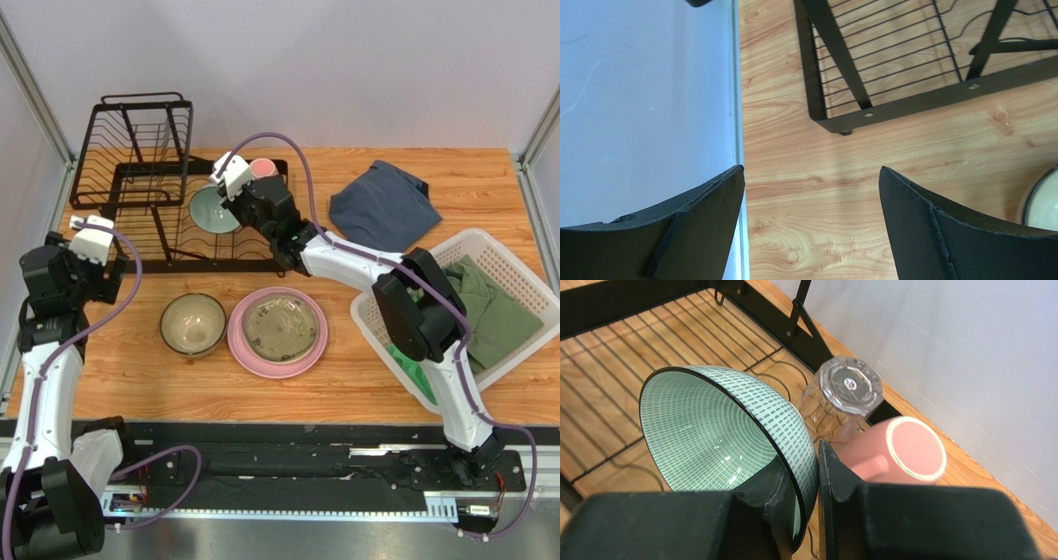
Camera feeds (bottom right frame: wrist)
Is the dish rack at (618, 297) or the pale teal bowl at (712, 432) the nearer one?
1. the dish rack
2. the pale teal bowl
2.
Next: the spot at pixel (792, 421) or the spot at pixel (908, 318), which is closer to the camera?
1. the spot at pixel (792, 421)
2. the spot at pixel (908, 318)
1.
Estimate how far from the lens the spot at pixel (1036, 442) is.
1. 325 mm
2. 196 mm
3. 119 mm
1.
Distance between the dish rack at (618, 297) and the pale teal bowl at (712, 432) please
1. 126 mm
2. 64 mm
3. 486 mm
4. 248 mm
4.
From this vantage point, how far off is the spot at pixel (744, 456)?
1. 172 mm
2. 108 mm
1.
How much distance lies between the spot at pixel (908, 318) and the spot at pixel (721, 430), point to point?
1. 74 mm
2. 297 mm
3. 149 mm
2.
